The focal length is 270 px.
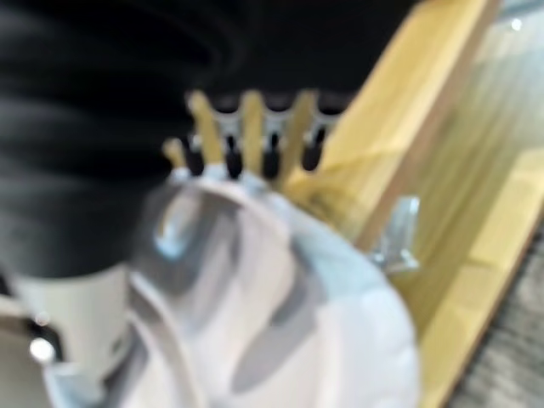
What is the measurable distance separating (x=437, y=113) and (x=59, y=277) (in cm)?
21.3

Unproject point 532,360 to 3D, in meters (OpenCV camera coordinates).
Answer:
(0.299, 0.158, 0.286)

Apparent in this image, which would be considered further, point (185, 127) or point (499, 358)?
point (499, 358)

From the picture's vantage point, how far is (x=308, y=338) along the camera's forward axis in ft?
0.495

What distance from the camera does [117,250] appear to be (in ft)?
0.274

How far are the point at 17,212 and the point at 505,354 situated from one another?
452mm

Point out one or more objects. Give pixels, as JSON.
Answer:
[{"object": "yellow rack rail", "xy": [425, 127]}]

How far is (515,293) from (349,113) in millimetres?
320

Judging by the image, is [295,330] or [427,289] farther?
[427,289]

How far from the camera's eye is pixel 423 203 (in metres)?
0.366

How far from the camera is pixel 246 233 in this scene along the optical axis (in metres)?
0.180

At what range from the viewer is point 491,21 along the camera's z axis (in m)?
0.173

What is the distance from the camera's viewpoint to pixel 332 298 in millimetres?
119

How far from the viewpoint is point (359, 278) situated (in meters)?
0.127

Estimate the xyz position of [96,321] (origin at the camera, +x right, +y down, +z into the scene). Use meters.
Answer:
(-0.060, 0.039, 0.099)

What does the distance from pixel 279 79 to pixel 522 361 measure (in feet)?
1.347

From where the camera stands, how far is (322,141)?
0.428 feet

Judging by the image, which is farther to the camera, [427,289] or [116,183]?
[427,289]
